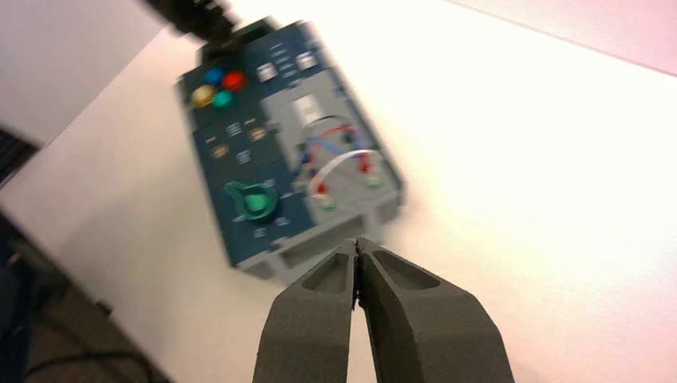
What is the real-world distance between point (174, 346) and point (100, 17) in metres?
0.563

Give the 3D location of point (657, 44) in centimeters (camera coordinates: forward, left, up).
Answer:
(45.1, -42.8, 19.5)

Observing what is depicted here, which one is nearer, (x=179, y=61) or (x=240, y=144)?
(x=240, y=144)

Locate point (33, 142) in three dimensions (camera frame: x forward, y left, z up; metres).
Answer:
(0.596, 0.537, 0.084)

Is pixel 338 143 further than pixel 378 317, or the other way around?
pixel 338 143

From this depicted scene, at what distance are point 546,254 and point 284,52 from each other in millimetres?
437

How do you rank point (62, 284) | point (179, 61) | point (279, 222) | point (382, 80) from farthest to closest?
point (179, 61), point (382, 80), point (62, 284), point (279, 222)

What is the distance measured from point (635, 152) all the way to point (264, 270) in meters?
0.498

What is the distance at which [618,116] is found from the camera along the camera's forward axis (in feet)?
1.515

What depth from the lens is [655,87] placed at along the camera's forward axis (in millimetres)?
469

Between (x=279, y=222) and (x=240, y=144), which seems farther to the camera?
(x=240, y=144)

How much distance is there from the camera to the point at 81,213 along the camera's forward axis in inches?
21.34

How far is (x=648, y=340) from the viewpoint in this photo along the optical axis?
1.190ft

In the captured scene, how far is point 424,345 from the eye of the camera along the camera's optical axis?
2.75 inches

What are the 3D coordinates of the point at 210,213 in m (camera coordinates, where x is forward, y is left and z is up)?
(0.504, 0.188, -0.035)

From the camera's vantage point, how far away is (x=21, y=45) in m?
0.520

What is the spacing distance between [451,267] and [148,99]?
0.583 meters

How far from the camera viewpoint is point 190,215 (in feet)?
1.670

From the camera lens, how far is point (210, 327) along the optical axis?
1.448 feet

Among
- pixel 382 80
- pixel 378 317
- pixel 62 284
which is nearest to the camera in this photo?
pixel 378 317

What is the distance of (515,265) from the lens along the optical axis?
411mm

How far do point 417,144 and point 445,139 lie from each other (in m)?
0.040

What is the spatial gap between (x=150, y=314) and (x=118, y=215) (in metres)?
0.172
